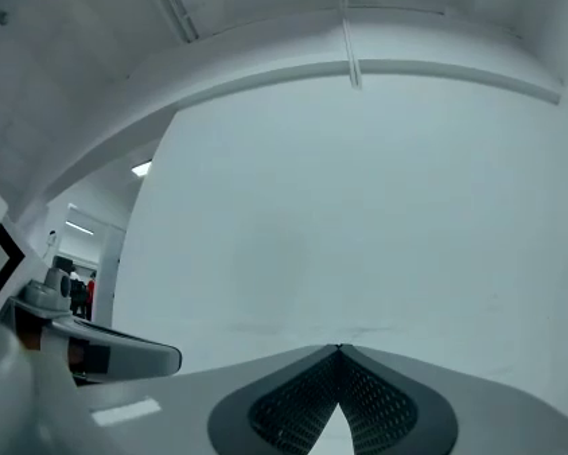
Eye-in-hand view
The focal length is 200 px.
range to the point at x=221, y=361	20 in
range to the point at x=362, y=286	18 in
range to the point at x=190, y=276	26 in
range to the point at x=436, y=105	24 in
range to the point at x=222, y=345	21 in
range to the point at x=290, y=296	20 in
